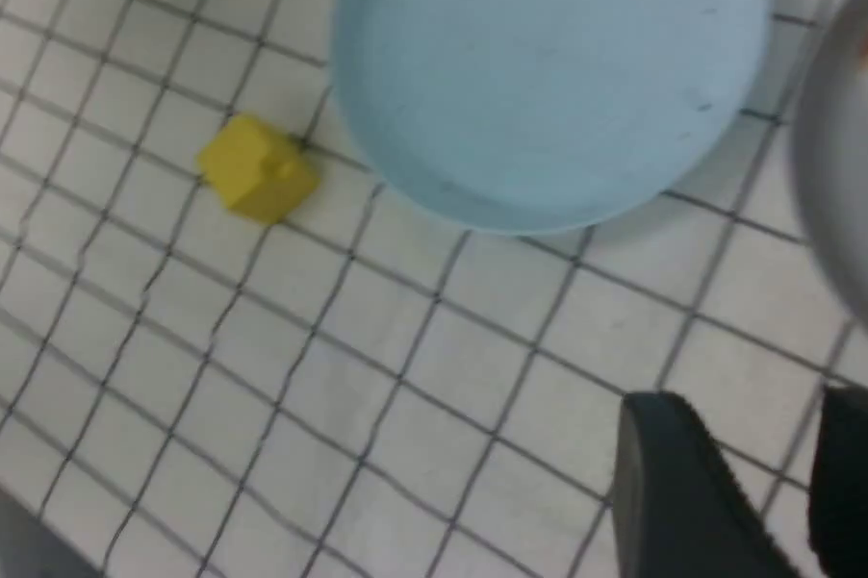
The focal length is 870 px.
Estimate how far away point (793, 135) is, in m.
0.316
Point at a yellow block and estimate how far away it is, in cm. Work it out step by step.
Location: (260, 175)
Opposite edges: (218, 134), (293, 208)
Size in the image = √((293 − 218)² + (208 − 134)²) = 105 px
Real size ≈ 4.8 cm
Distance from the camera = focal length × real size ÷ size in the image = 870 × 4.8 ÷ 105 = 39.8 cm
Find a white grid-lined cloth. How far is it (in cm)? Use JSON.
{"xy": [298, 398], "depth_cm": 39.4}
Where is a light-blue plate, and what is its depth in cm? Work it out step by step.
Location: (555, 7)
Opposite edges: (331, 59), (761, 59)
Size in the image = 761 − 331 = 430 px
Real size ≈ 18.5 cm
Distance from the camera = focal length × real size ÷ size in the image = 870 × 18.5 ÷ 430 = 37.4 cm
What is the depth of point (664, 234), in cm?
33.9
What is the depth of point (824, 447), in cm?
10.4
